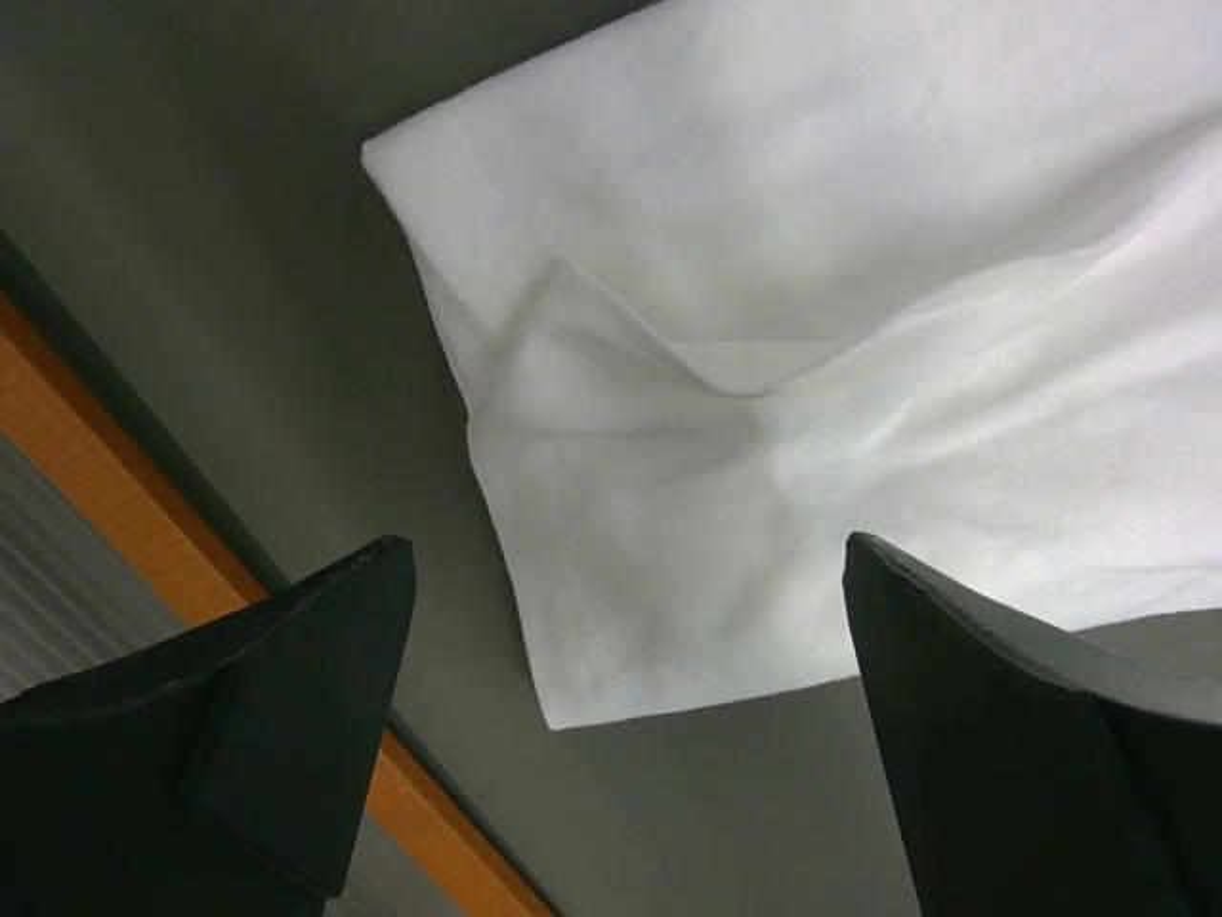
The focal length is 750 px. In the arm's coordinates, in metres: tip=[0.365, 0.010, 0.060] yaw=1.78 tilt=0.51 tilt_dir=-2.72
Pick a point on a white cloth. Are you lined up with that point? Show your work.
White cloth: pixel (791, 276)
Going straight down, the gripper lands at: (647, 476)
Error right in the image ≈ 0.032 m
Error up in the image ≈ 0.050 m
Image right, in the arm's axes = (cos(yaw), sin(yaw)) = (cos(1.78), sin(1.78)) = (-0.208, 0.978)
Image up, in the arm's axes = (-sin(yaw), cos(yaw)) = (-0.978, -0.208)
Move = error right · image right + error up · image up = 0.032 · (-0.208, 0.978) + 0.050 · (-0.978, -0.208) = (-0.056, 0.021) m
Target = tip + move = (0.365, 0.010) + (-0.056, 0.021) = (0.309, 0.031) m
Length of the move = √((-0.056)² + 0.021²) = 0.060 m
Lined up (within 0.02 m)? 0.060 ≥ 0.02, so no
